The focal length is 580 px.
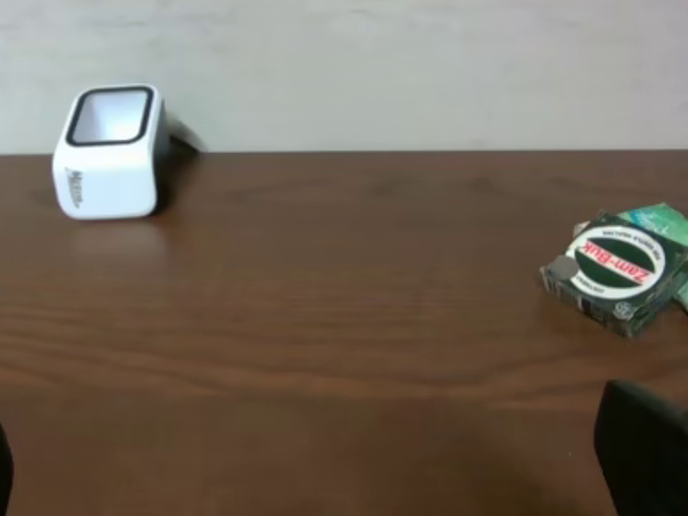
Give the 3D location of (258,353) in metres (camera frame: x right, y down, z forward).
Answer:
(-0.053, 0.059, 0.352)

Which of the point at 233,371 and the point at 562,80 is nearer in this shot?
the point at 233,371

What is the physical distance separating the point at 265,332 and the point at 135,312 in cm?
9.3

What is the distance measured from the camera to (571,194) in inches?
20.19

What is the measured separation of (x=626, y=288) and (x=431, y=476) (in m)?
0.174

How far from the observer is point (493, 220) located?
479mm

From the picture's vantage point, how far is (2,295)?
0.397 meters

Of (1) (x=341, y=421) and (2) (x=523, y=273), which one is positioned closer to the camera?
(1) (x=341, y=421)

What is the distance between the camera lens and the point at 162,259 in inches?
17.13

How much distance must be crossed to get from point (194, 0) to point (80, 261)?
265mm

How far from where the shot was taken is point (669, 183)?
1.735 ft

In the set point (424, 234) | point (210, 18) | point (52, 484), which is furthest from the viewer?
point (210, 18)

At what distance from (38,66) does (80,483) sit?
17.89 inches

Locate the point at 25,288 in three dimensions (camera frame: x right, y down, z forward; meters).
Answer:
(-0.235, 0.023, 0.404)

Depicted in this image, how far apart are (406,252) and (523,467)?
19.1 centimetres

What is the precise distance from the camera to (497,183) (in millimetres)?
532

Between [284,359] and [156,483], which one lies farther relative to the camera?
[284,359]

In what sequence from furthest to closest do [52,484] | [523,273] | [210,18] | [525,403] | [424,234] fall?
[210,18] > [424,234] > [523,273] > [525,403] > [52,484]

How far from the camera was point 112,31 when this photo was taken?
1.746ft

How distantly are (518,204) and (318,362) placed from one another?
24.8 centimetres

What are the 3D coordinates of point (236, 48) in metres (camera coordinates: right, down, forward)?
(-0.103, -0.201, 0.538)

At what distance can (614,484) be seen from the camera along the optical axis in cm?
8.9

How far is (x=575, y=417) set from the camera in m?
0.315
